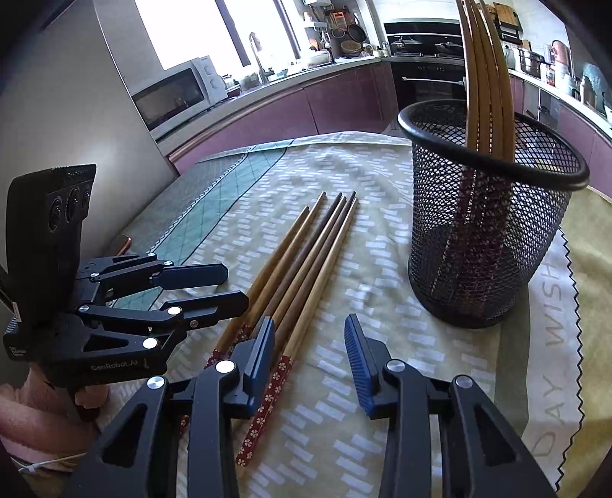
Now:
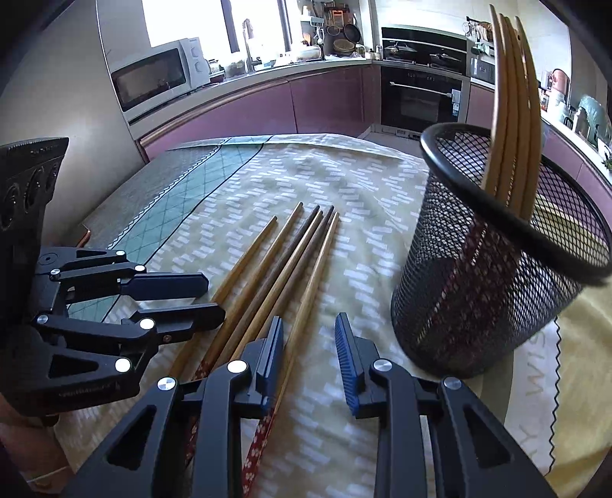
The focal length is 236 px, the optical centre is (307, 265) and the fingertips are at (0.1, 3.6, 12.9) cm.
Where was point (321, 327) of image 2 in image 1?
[347, 289]
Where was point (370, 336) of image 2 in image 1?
[389, 295]
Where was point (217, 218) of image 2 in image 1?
[252, 213]
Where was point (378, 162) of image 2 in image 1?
[391, 152]
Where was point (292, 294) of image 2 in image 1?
[321, 265]
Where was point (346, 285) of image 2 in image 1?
[367, 254]
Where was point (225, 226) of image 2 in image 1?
[259, 219]
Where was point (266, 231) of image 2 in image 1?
[300, 217]
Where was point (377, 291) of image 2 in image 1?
[395, 256]
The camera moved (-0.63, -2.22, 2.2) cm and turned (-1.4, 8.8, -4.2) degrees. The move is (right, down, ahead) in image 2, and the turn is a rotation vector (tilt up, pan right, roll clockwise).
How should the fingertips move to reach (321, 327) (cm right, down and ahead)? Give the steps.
Match in image 1: (347, 289)
Lens distortion: small
Without the rotation = (347, 289) rotated by (1.4, -8.8, 4.2) degrees = (309, 284)
Disparity in y = 284 - 327 = -43 px
Pixels from centre = 284 - 265 = 19 px
Depth = (focal length * move down - pixels from centre * move ahead) / disparity = (236 * (-2.22) - 19 * 2.2) / (-43) = (-523.92 - 41.8) / (-43) = -565.72 / (-43) = 13.2 cm
Right of the camera = (x - centre x) * depth / focal length = (321 - 307) * 13.2 / 236 = 0.8 cm
Down from the camera = (y - centre y) * depth / focal length = (327 - 265) * 13.2 / 236 = 3.5 cm
Offset = (right, down, depth) - fingertips = (0.8, 3.5, 13.2) - (0.1, 3.6, 12.9) = (0.7, -0.1, 0.3) cm
Between the fingers? yes
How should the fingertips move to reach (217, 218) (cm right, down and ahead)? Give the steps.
Match in image 1: (252, 213)
Lens distortion: small
Without the rotation = (252, 213) rotated by (1.4, -8.8, 4.2) degrees = (216, 199)
Disparity in y = 199 - 218 = -19 px
Pixels from centre = 199 - 265 = -66 px
Depth = (focal length * move down - pixels from centre * move ahead) / disparity = (236 * (-2.22) - (-66) * 2.2) / (-19) = (-523.92 - (-145.2)) / (-19) = -378.72 / (-19) = 19.9 cm
Right of the camera ~ -8.1 cm
Down from the camera ~ -4.2 cm
Offset = (right, down, depth) - fingertips = (-8.1, -4.2, 19.9) - (0.1, 3.6, 12.9) = (-8.2, -7.8, 7.0) cm
Between the fingers? no
